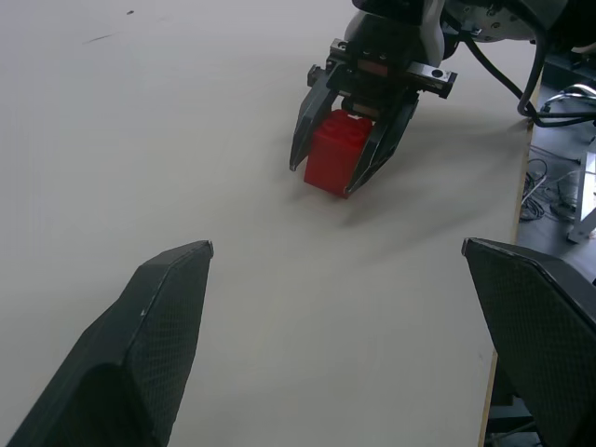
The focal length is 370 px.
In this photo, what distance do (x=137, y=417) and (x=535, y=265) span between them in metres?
0.080

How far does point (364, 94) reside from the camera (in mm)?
223

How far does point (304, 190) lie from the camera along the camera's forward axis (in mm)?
225

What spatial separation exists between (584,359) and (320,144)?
0.173 meters

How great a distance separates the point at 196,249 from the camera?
0.301 ft

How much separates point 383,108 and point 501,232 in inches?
4.14

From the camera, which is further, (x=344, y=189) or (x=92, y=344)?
(x=344, y=189)

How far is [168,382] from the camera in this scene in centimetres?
6.9

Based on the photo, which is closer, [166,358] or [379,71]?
[166,358]

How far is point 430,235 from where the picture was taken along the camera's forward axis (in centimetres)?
21.2

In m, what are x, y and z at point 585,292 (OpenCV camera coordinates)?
(0.052, 0.012, 0.066)

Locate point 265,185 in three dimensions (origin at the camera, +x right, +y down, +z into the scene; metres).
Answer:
(-0.019, -0.024, 0.222)

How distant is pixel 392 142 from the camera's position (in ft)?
0.695

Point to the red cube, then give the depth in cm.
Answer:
[338,157], 21.4 cm

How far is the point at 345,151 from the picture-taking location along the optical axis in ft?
0.689

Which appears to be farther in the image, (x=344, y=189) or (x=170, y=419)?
(x=344, y=189)

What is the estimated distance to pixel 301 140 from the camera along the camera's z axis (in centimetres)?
21.3

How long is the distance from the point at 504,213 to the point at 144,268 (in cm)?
23.3
